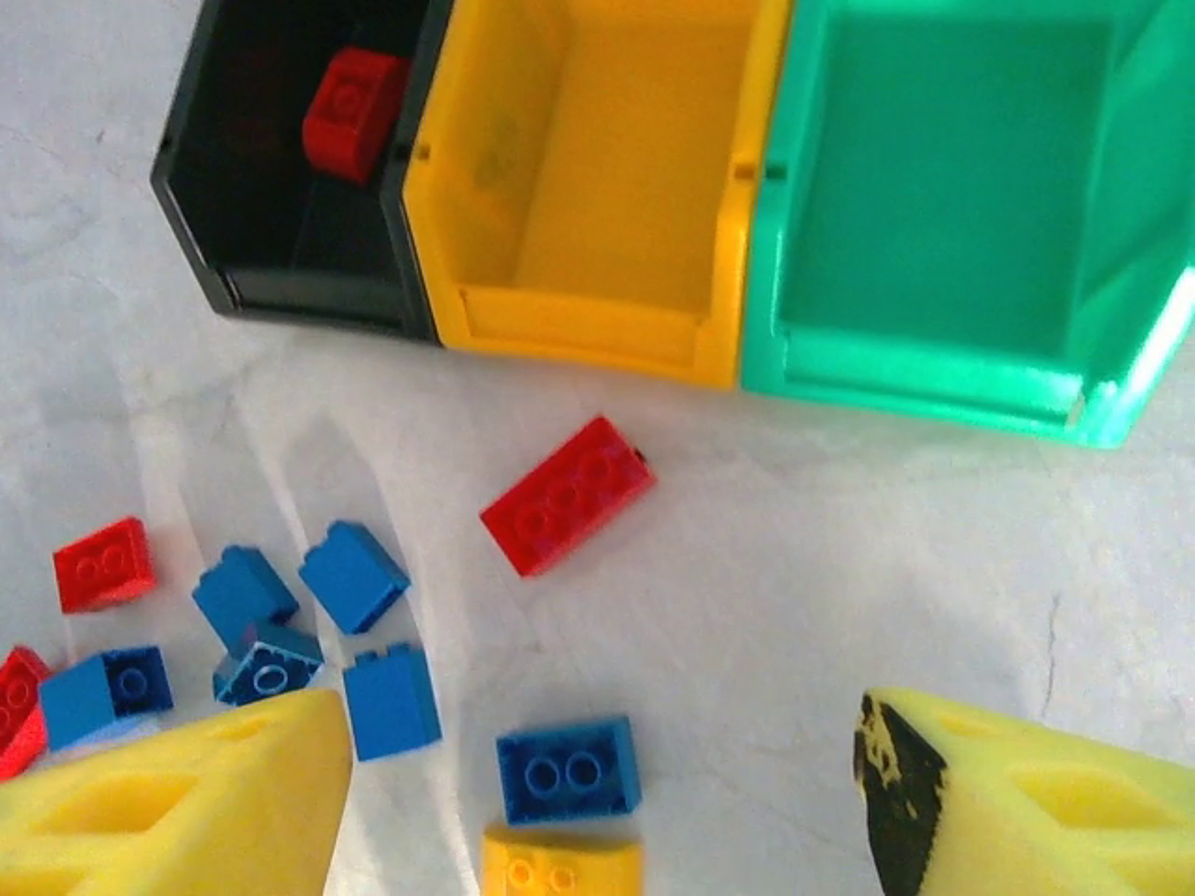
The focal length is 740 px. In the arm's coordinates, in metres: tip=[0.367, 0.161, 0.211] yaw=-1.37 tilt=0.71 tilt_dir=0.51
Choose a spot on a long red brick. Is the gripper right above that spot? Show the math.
Long red brick: at (568, 493)
Going straight down, the gripper lands at: (728, 648)
Error right in the picture ≈ -0.057 m
Error up in the picture ≈ 0.059 m
Picture right, in the arm's axes = (cos(yaw), sin(yaw)) = (cos(-1.37), sin(-1.37)) = (0.199, -0.980)
Picture up, in the arm's axes = (-sin(yaw), cos(yaw)) = (0.980, 0.199)
Move = error right × picture right + error up × picture up = -0.057 × (0.199, -0.980) + 0.059 × (0.980, 0.199) = (0.046, 0.068) m
Goal = tip + move = (0.367, 0.161) + (0.046, 0.068) = (0.413, 0.229) m
Length of the move = √(0.046² + 0.068²) = 0.082 m
Lined up (within 0.02 m)? 0.082 ≥ 0.02, so no
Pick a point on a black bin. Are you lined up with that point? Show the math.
Black bin: at (281, 290)
Going straight down, the gripper lands at: (728, 648)
Error right in the picture ≈ -0.183 m
Error up in the picture ≈ 0.152 m
Picture right, in the arm's axes = (cos(yaw), sin(yaw)) = (cos(-1.37), sin(-1.37)) = (0.199, -0.980)
Picture up, in the arm's axes = (-sin(yaw), cos(yaw)) = (0.980, 0.199)
Move = error right × picture right + error up × picture up = -0.183 × (0.199, -0.980) + 0.152 × (0.980, 0.199) = (0.113, 0.210) m
Goal = tip + move = (0.367, 0.161) + (0.113, 0.210) = (0.480, 0.371) m
Length of the move = √(0.113² + 0.210²) = 0.238 m
Lined up (within 0.02 m)? 0.238 ≥ 0.02, so no
